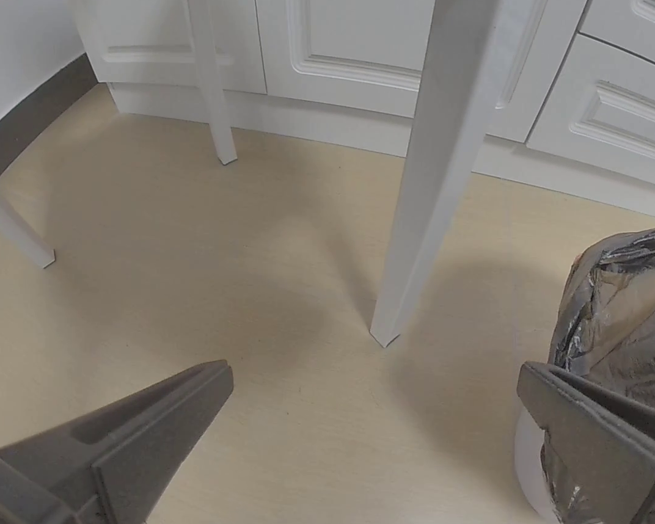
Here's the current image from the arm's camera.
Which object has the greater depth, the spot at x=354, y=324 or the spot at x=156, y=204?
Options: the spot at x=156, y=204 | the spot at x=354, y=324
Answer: the spot at x=156, y=204
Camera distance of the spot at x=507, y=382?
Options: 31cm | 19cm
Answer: 31cm
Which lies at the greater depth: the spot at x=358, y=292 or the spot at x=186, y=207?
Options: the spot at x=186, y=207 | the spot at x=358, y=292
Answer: the spot at x=186, y=207
